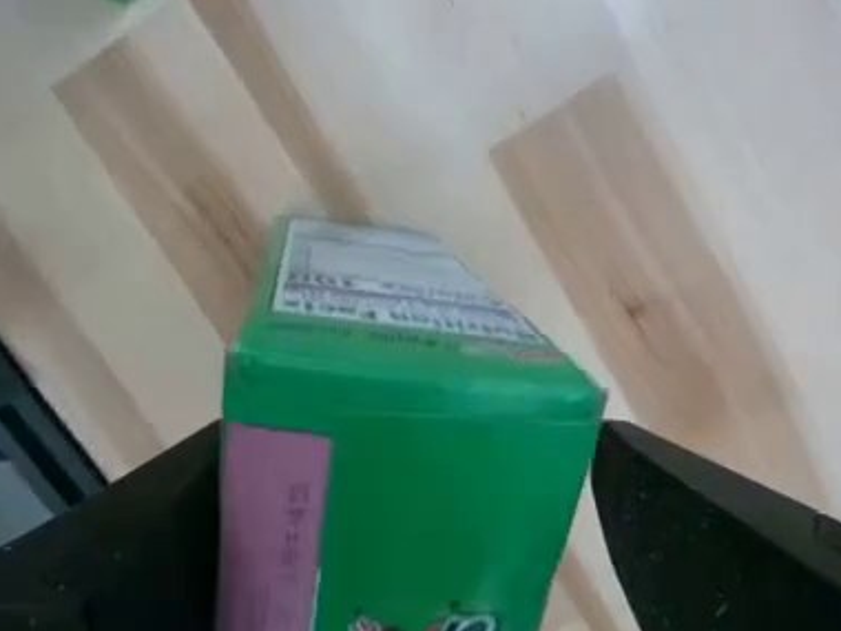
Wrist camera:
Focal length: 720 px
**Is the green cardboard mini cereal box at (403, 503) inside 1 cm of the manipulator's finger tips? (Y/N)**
N

